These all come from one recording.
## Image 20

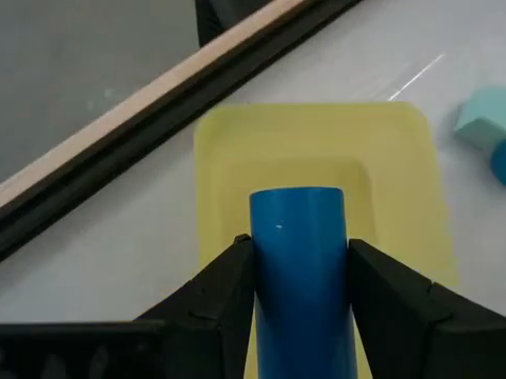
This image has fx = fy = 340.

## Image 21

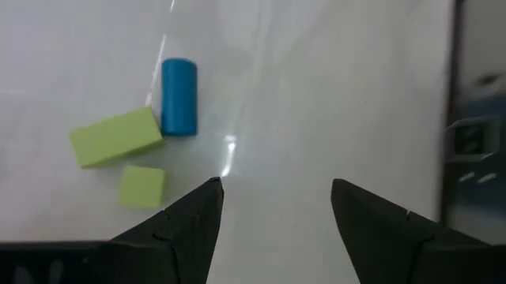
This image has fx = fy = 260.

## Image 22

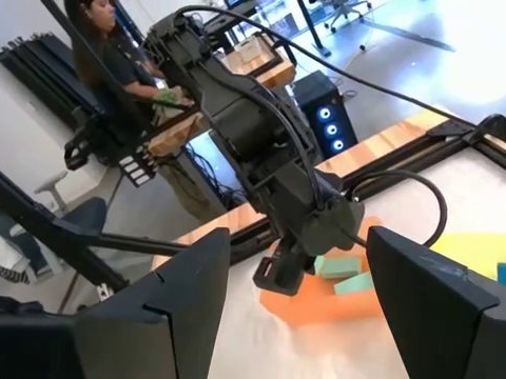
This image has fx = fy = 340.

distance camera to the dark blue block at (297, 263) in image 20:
4 inches
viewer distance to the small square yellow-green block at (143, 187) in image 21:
7 inches
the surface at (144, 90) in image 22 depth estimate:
69 inches
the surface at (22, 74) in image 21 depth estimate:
8 inches
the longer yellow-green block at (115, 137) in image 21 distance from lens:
7 inches
